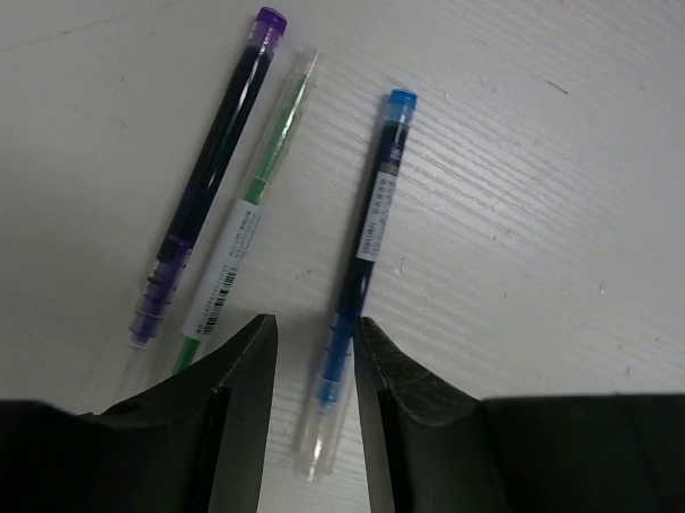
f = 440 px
What's the remaining forward stroke to the green pen at (243, 219)? A rough figure will do.
24 millimeters
my fingertips and the blue pen at (318, 440): how far apart? A rough figure will do.
50 millimeters
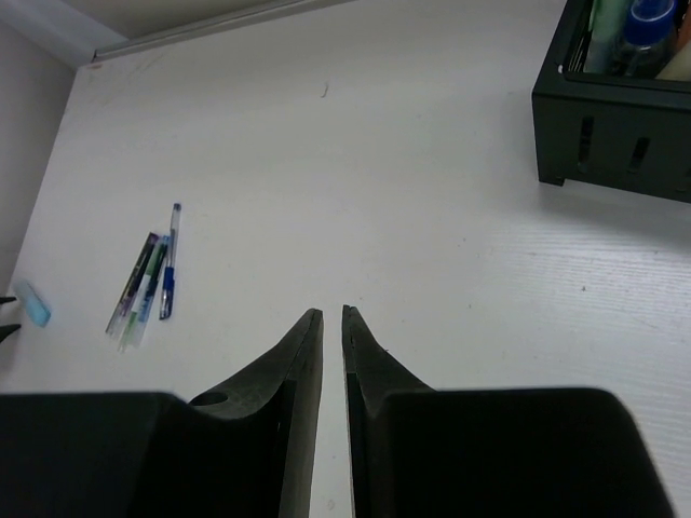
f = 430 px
What's the remaining forward stroke to the blue cap at (649, 26)? A rough figure will do.
162 millimeters
my fingertips and the blue-capped pen at (168, 275): how far apart? A rough figure will do.
425 millimeters
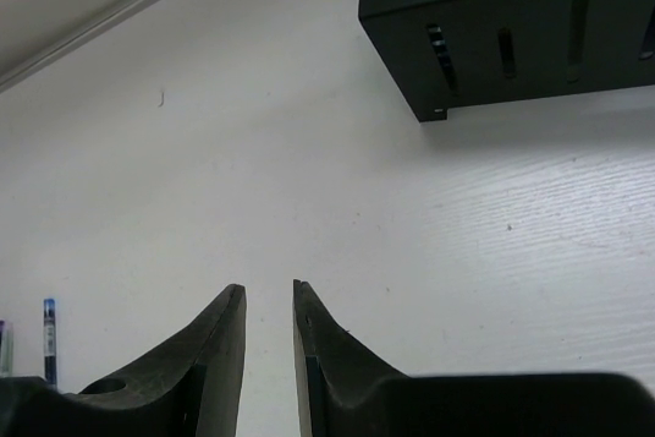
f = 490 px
What's the remaining forward stroke to the blue pen at (48, 326)? A rough figure will do.
158 millimeters
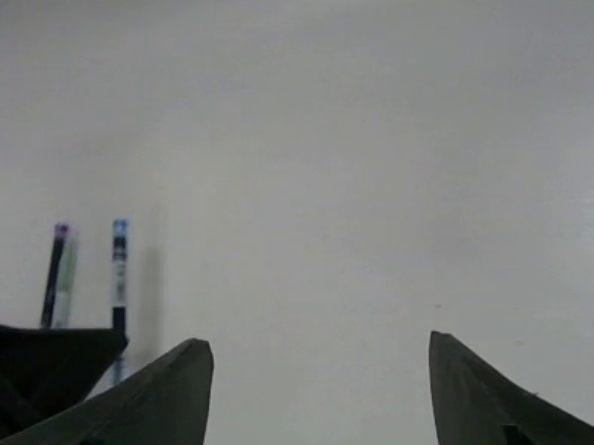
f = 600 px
What's the remaining forward stroke to the blue pen at (120, 229)? A rough figure will do.
226 millimeters
